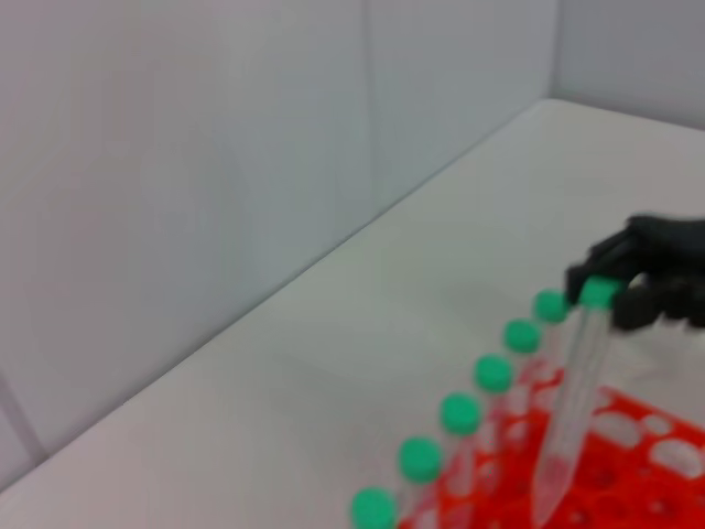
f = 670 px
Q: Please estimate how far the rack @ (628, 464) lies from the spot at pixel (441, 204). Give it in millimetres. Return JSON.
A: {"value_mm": 373}
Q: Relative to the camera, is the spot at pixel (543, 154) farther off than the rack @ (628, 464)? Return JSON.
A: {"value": true}
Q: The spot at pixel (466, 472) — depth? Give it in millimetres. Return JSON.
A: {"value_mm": 371}
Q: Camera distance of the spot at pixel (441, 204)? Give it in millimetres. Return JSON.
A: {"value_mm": 722}
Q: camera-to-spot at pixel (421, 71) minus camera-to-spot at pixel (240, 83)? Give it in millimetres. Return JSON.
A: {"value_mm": 167}
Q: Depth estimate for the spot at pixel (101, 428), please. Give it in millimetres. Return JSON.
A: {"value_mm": 509}
